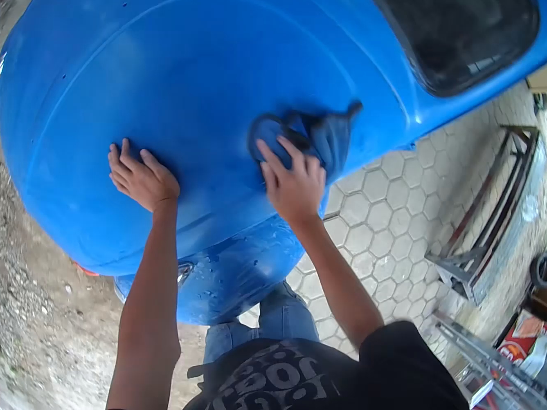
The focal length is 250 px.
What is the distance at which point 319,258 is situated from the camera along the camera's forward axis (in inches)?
16.75

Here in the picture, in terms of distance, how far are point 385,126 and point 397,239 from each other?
1.375m

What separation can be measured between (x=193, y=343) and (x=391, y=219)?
1555 millimetres

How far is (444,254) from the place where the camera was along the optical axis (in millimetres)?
1745

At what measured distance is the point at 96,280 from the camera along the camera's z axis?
127.1 cm

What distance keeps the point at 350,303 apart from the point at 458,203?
2012 mm

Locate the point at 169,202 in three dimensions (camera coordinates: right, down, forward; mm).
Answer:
(-175, -5, 399)

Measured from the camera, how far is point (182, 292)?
63.4 centimetres

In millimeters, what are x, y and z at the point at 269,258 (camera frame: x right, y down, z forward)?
(-12, 147, 687)

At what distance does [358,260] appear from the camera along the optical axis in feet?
5.154

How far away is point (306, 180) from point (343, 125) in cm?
13.2

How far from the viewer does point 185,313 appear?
26.83 inches

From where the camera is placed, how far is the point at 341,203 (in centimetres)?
144.3

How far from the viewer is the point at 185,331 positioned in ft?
4.710

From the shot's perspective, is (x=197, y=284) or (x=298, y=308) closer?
(x=197, y=284)

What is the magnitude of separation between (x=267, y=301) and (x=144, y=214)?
1.780 feet

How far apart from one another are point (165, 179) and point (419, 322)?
245.4cm

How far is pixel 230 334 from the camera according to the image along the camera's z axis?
62.4 centimetres

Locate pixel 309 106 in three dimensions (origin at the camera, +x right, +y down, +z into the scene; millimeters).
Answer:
(66, -177, 422)
